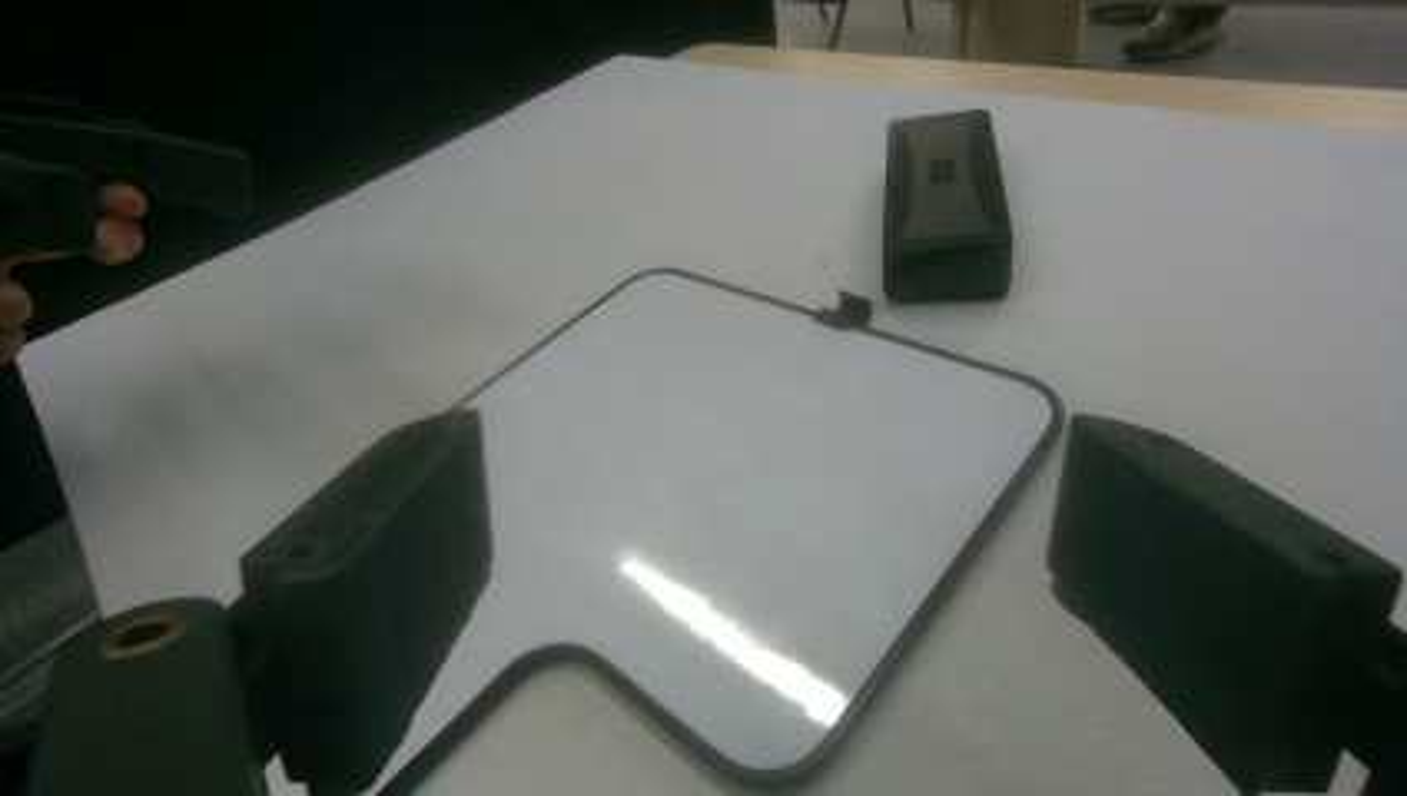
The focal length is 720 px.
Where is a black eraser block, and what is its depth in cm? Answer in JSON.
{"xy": [944, 190], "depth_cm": 30.5}
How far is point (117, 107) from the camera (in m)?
0.47
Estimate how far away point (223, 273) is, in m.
0.46
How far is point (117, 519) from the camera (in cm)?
29.3
